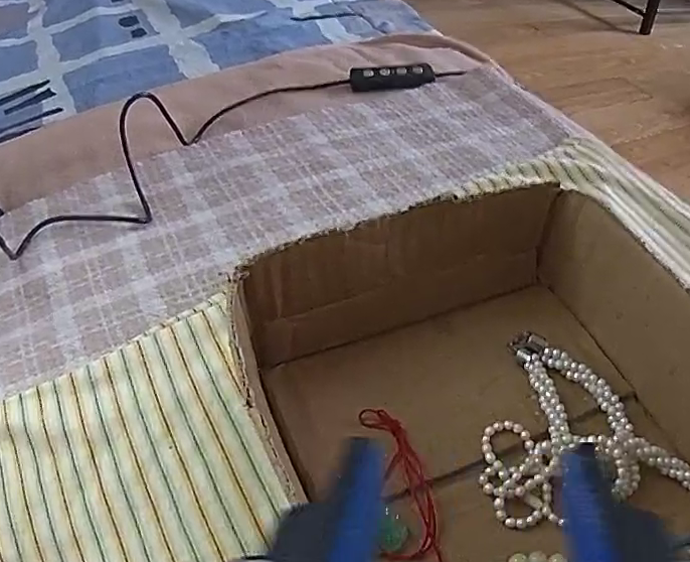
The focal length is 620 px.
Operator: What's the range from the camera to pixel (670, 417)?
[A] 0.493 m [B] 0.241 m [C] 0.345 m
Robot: [B]
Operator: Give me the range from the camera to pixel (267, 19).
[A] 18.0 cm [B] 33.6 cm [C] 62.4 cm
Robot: [C]
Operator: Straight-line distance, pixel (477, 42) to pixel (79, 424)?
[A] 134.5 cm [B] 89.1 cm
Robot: [A]
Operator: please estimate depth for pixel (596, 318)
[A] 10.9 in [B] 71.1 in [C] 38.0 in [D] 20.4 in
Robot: [A]
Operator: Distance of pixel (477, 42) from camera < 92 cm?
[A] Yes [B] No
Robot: [B]
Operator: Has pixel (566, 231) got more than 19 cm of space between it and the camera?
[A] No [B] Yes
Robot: [B]
